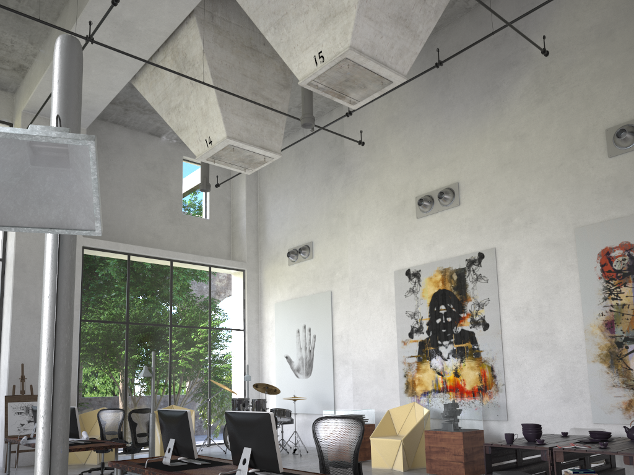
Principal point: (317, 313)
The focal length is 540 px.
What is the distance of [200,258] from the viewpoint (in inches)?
581

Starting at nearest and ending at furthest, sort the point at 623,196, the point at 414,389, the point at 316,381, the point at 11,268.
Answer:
the point at 623,196 → the point at 414,389 → the point at 11,268 → the point at 316,381

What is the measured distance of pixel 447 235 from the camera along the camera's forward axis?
411 inches

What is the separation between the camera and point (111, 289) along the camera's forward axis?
31.8 meters

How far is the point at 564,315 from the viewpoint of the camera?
8619mm

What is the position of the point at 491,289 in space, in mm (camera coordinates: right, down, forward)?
(3088, -412, 9601)

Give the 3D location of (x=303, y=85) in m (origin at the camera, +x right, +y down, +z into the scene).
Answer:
(-0.20, -3.39, 8.07)

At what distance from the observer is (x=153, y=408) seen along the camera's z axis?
358 inches

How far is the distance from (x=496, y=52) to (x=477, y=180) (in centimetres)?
233

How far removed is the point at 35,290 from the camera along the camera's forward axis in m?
12.0

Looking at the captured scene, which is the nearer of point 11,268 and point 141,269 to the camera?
point 11,268

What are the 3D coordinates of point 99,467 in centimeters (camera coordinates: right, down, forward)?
(-395, 281, 987)

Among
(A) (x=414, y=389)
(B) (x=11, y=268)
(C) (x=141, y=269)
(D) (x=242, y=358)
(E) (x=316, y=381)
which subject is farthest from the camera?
(D) (x=242, y=358)

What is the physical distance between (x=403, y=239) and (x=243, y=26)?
199 inches

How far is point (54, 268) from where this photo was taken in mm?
989

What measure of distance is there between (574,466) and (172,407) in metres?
9.41

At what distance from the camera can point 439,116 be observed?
10.8m

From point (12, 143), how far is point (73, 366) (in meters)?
5.44

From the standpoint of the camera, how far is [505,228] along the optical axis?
374 inches

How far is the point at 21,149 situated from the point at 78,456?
7.29 metres

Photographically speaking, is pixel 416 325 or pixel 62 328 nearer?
pixel 62 328

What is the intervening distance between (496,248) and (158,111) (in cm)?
706

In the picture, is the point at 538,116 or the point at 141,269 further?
the point at 141,269
